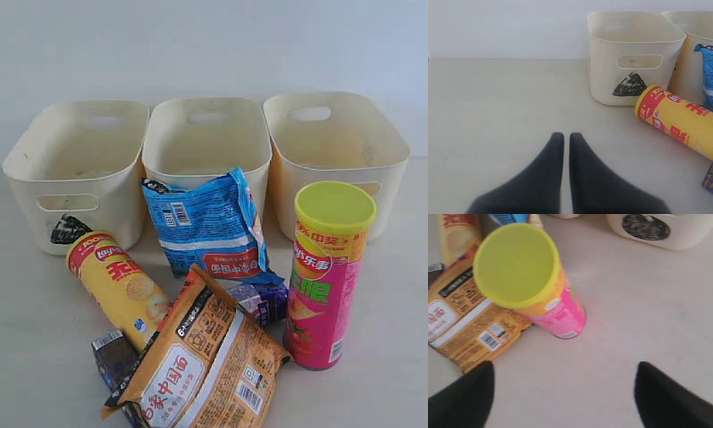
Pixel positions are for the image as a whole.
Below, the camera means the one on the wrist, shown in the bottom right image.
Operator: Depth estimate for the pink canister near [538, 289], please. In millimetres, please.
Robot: Roughly 190 millimetres from the viewpoint.
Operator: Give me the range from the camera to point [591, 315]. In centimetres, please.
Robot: It's 38.7 centimetres away.
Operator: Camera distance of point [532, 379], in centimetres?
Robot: I'd estimate 38.0 centimetres.
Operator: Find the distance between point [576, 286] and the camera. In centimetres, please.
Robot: Point [576, 286] sits about 40.2 centimetres away.
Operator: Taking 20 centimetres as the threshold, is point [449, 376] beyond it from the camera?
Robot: yes
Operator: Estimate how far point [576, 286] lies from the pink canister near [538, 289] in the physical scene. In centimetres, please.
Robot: Best guess: 21.7 centimetres.
